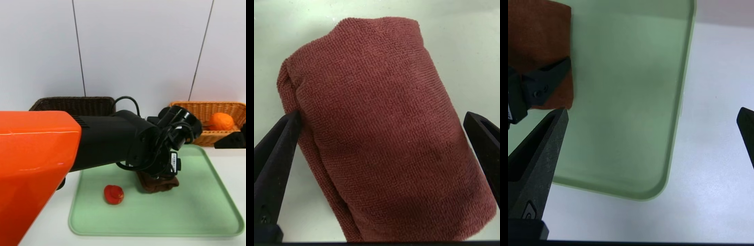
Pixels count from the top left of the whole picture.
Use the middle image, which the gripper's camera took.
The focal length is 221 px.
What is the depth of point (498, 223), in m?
0.168
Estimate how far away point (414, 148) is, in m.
0.100
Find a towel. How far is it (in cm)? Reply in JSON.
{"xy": [386, 136], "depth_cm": 10.0}
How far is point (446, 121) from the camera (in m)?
0.106
